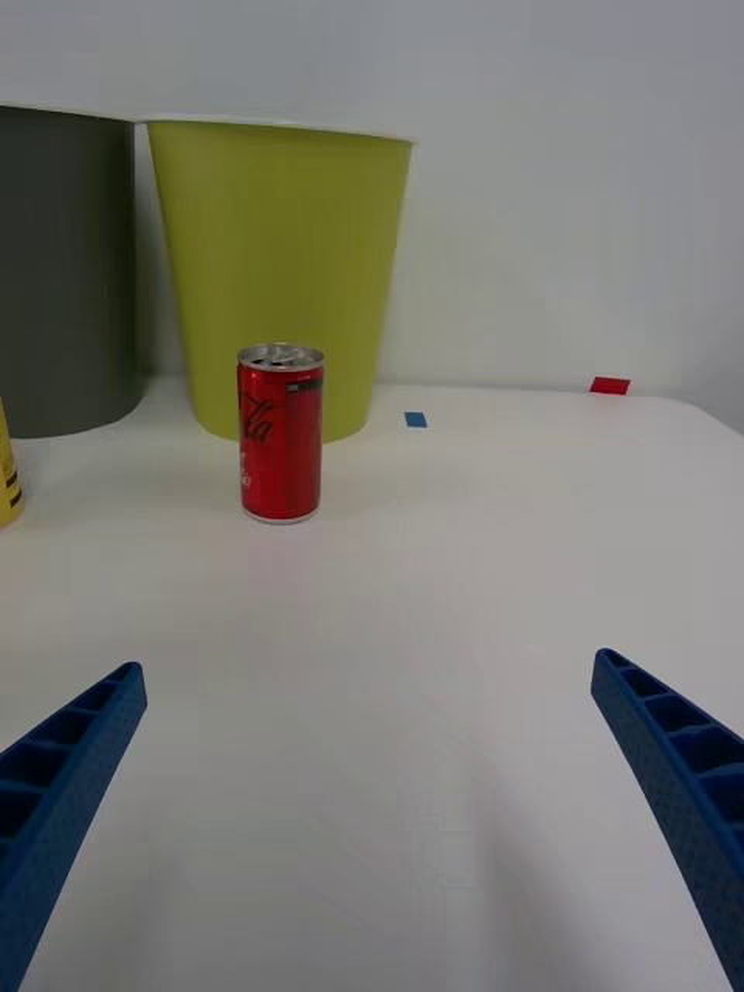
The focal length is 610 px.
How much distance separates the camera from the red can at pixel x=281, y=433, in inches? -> 14.1 in.
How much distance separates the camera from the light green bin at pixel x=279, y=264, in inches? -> 16.7 in.
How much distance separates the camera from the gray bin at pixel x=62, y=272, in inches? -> 17.2 in.
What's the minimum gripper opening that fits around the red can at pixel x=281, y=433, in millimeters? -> 50 mm.
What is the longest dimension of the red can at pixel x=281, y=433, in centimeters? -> 11.1 cm.
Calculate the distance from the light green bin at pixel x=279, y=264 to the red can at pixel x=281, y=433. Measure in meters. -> 0.141 m.
